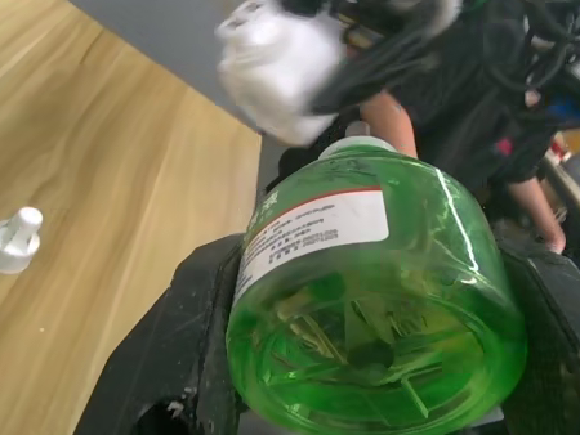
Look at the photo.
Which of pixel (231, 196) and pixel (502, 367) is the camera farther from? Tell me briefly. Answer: Comparing how far pixel (231, 196) and pixel (502, 367) are from the camera, the farther is pixel (231, 196).
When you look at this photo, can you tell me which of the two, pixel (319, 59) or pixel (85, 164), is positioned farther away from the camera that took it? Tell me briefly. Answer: Out of pixel (319, 59) and pixel (85, 164), the one further from the camera is pixel (85, 164).
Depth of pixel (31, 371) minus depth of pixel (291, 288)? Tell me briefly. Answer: The difference in camera distance, pixel (31, 371) minus pixel (291, 288), is 212 mm.
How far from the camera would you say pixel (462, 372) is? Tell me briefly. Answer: Pixel (462, 372) sits 73 mm from the camera.
